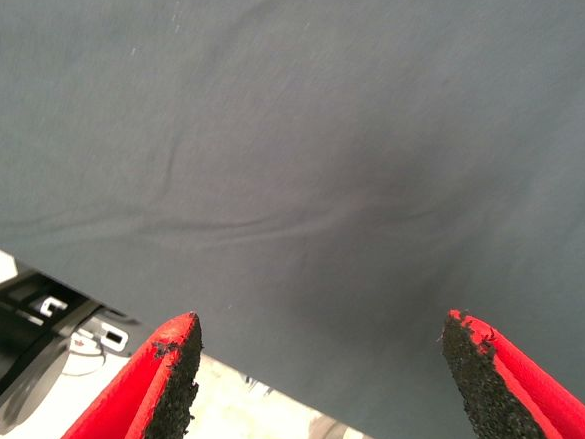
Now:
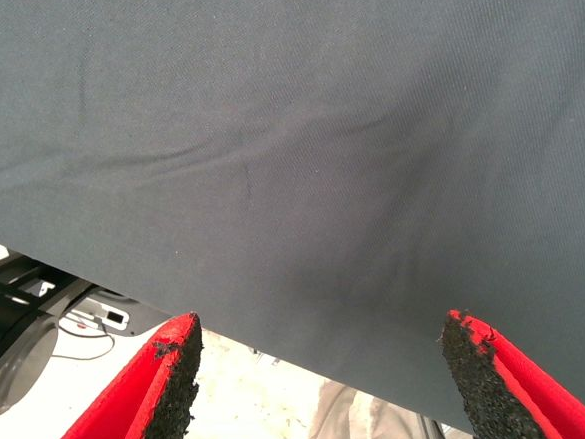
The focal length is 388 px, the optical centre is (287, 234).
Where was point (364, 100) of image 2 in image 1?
[414, 195]
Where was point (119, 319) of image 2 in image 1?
[118, 339]
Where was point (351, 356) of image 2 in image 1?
[376, 410]
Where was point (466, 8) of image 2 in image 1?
[506, 131]
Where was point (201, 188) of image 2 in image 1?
[262, 254]
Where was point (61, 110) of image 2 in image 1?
[149, 179]
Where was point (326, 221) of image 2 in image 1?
[368, 291]
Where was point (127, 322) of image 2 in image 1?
[125, 343]
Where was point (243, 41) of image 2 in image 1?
[317, 139]
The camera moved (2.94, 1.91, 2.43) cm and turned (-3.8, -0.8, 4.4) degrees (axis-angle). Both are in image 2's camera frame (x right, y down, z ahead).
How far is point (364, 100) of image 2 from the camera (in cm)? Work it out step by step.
In image 1: (414, 195)
Lens distortion: small
With the camera's turn undone = (414, 195) rotated by (3.8, 0.8, -4.4) degrees = (417, 159)
Disparity in y = 159 - 100 = 59 px
Pixels from centre = 159 - 234 = -75 px
Depth = (focal length * move down - pixels from centre * move ahead) / disparity = (388 * 1.91 - (-75) * 2.43) / 59 = (741.08 - (-182.25)) / 59 = 923.33 / 59 = 15.6 cm
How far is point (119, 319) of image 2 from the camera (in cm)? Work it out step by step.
In image 1: (118, 339)
Lens distortion: small
With the camera's turn undone = (118, 339) rotated by (3.8, 0.8, -4.4) degrees = (134, 323)
Disparity in x = 134 - 119 = 15 px
Pixels from centre = 134 - 287 = -153 px
Depth = (focal length * move right - pixels from centre * move ahead) / disparity = (388 * 2.94 - (-153) * 2.43) / 15 = (1140.72 - (-371.79)) / 15 = 1512.51 / 15 = 100.8 cm
